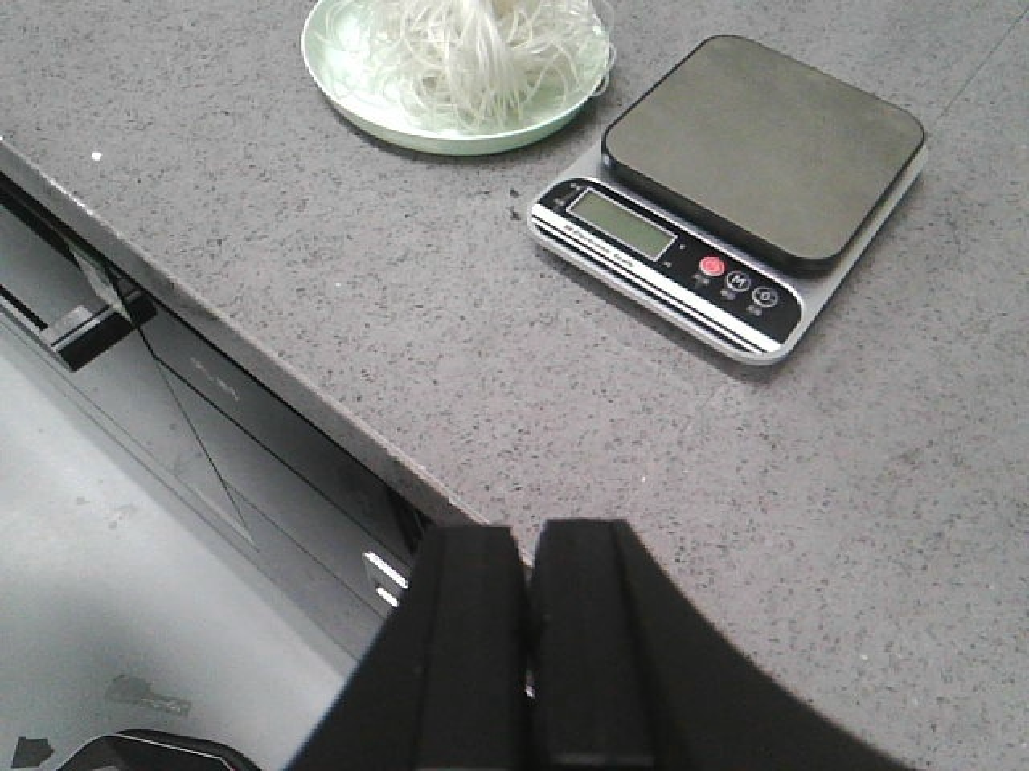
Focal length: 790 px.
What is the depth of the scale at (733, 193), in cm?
40.8
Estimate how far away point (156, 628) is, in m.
1.095
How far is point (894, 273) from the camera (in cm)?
42.0
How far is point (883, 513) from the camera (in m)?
0.340
